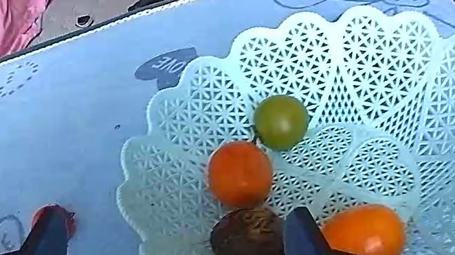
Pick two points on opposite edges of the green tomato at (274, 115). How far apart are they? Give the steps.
Physical size ≈ 3.4 cm
Edge pixels: (261, 102), (300, 140)
Apparent size = √((300 - 261)² + (140 - 102)²) = 54 px
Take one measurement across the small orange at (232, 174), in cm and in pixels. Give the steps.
Physical size ≈ 3.6 cm
Edge pixels: (207, 174), (272, 174)
Apparent size = 272 - 207 = 65 px
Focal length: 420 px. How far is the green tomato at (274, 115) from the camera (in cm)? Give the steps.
Depth = focal length · physical size / apparent size = 420 · 3.4 / 54 = 26.4 cm
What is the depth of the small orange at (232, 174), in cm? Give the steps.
Depth = focal length · physical size / apparent size = 420 · 3.6 / 65 = 23.3 cm
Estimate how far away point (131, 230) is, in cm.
26.0
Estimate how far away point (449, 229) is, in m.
0.160
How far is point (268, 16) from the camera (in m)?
0.415
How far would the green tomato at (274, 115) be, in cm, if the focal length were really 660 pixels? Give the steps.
Depth = focal length · physical size / apparent size = 660 · 3.4 / 54 = 41.6 cm
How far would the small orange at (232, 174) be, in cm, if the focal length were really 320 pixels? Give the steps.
Depth = focal length · physical size / apparent size = 320 · 3.6 / 65 = 17.7 cm
